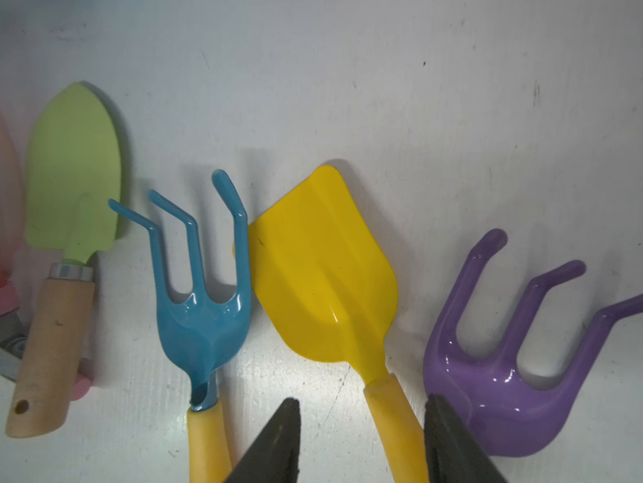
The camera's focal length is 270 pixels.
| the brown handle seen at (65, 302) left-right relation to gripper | left |
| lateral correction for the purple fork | right |
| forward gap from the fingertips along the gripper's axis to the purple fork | 2.1 cm |
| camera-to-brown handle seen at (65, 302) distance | 15.9 cm |
